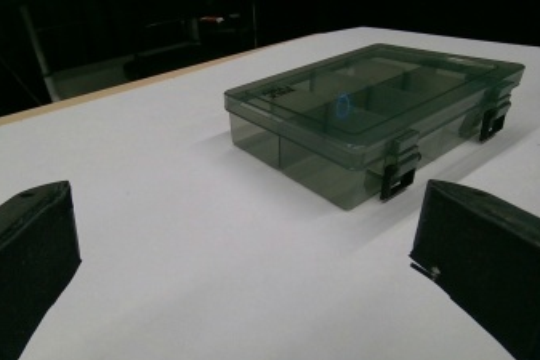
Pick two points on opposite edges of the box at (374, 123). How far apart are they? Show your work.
Physical span ≈ 21.3 cm
Endpoints: (259, 159), (521, 78)
Span in pixels = √((521 − 259)² + (159 − 78)²) = 274 px
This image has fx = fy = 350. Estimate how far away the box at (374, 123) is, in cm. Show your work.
Distance from the camera = focal length × physical span / span in pixels = 350 × 21.3 / 274 = 27.2 cm
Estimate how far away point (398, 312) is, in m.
0.159
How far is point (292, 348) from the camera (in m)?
0.149
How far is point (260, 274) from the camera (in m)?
0.184
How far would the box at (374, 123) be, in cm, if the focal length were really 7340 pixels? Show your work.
Distance from the camera = focal length × physical span / span in pixels = 7340 × 21.3 / 274 = 570.6 cm
